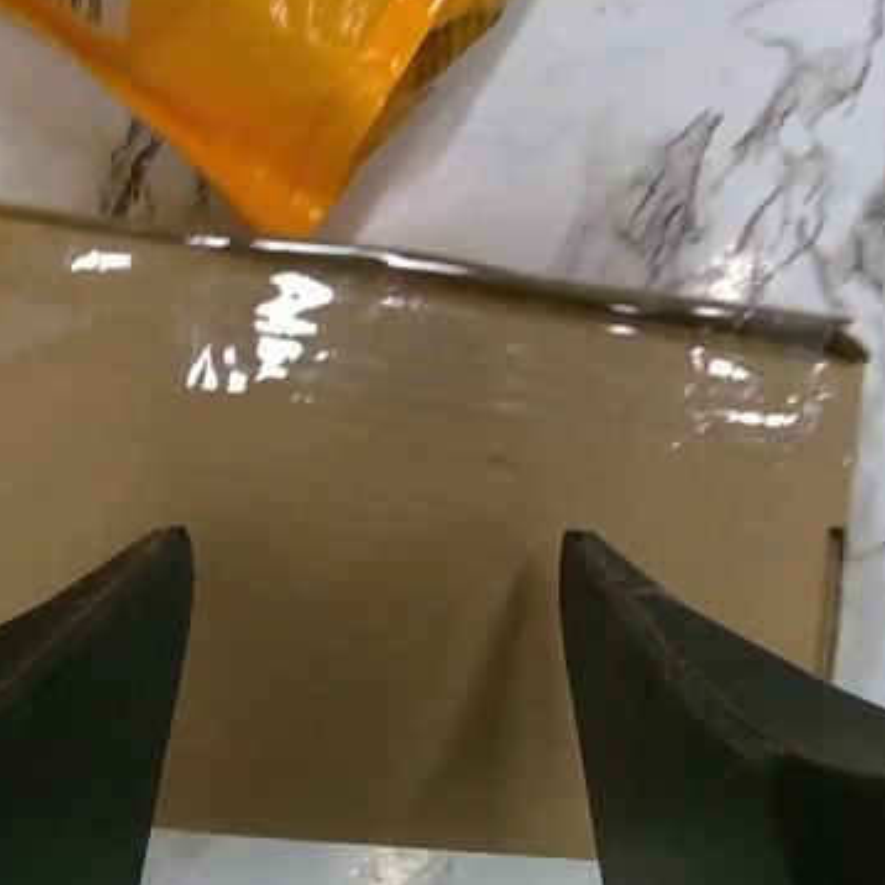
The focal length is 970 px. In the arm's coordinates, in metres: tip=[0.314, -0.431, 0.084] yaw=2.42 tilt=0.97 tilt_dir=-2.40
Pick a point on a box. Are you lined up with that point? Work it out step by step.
Box: at (376, 433)
Going straight down, the gripper lands at: (366, 554)
Gap right in the image ≈ 0.001 m
Gap up in the image ≈ 0.020 m
Image right, in the arm's axes = (cos(yaw), sin(yaw)) = (cos(2.42), sin(2.42)) = (-0.751, 0.661)
Image up, in the arm's axes = (-sin(yaw), cos(yaw)) = (-0.661, -0.751)
Move = gap right × image right + gap up × image up = 0.001 × (-0.751, 0.661) + 0.020 × (-0.661, -0.751) = (-0.014, -0.014) m
New position = tip + move = (0.314, -0.431) + (-0.014, -0.014) = (0.300, -0.445) m
Length of the move = √((-0.014)² + (-0.014)²) = 0.01980 m
Lined up (within 0.02 m)? 0.01980 < 0.02, so yes
